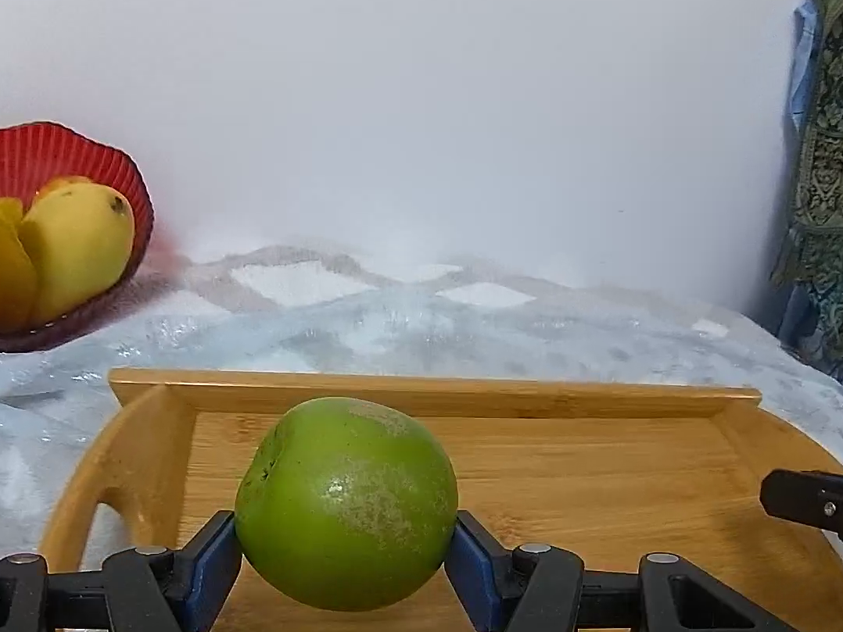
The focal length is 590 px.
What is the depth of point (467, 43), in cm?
45.6
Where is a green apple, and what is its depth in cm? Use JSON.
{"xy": [347, 496], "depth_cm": 12.3}
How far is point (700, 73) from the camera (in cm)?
47.3
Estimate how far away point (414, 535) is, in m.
0.125
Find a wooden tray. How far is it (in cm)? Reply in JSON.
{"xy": [616, 475], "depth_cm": 26.1}
